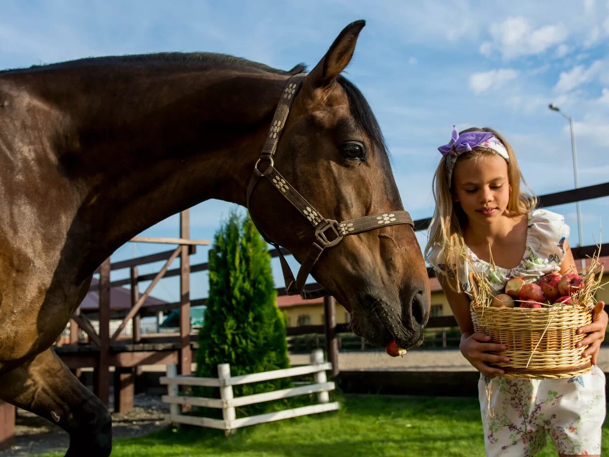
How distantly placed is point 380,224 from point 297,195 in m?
0.32

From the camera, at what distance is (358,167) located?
6.74 feet

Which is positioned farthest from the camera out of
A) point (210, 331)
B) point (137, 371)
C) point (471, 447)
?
point (137, 371)

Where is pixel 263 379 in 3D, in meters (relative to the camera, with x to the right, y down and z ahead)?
(-0.41, 1.50, 5.76)

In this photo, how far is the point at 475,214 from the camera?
226cm

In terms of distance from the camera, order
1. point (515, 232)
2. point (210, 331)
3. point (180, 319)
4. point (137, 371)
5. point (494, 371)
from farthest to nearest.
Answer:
point (137, 371) > point (180, 319) > point (210, 331) > point (515, 232) > point (494, 371)

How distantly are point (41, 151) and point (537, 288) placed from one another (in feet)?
6.08

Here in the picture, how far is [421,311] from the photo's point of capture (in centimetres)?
192

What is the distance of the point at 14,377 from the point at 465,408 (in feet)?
14.1

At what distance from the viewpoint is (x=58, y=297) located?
2.10 metres

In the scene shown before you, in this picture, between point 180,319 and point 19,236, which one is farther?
point 180,319

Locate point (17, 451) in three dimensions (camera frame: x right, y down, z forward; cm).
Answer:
(-275, 213, 550)

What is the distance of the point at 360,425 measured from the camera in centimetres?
534

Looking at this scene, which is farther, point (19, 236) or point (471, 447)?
point (471, 447)

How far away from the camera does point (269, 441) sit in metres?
5.11

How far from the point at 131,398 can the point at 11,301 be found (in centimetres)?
616

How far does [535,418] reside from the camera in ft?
6.90

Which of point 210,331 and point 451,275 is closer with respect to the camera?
point 451,275

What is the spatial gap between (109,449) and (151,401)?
649 centimetres

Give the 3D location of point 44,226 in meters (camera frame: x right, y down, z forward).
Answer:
(-0.93, -0.01, 2.07)

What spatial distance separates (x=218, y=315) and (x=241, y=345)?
416 millimetres

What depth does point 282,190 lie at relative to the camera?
210cm

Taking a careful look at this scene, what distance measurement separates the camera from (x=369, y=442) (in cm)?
469
